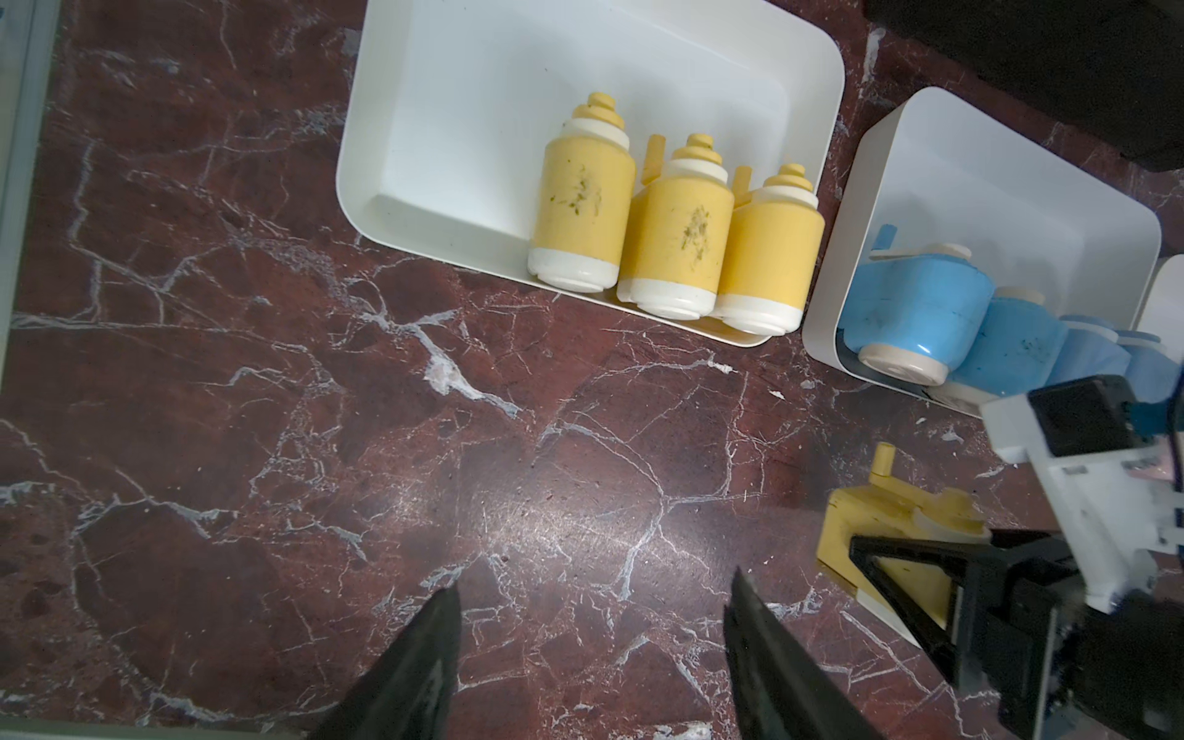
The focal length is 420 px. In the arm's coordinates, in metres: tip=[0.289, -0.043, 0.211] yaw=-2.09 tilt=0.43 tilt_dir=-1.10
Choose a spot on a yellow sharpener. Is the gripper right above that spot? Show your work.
Yellow sharpener: pixel (885, 507)
Going straight down, the gripper lands at: (521, 414)
Gap right in the image ≈ 0.221 m
Gap up in the image ≈ -0.052 m
Image right, in the arm's axes = (cos(yaw), sin(yaw)) = (cos(-2.09), sin(-2.09)) = (-0.496, -0.868)
Image up, in the arm's axes = (-sin(yaw), cos(yaw)) = (0.868, -0.496)
Move = gap right · image right + gap up · image up = 0.221 · (-0.496, -0.868) + (-0.052) · (0.868, -0.496) = (-0.155, -0.166) m
Target = tip + move = (0.289, -0.043) + (-0.155, -0.166) = (0.134, -0.209) m
Distance to move = √((-0.155)² + (-0.166)²) = 0.227 m
Lined up (within 0.02 m)? 0.227 ≥ 0.02, so no
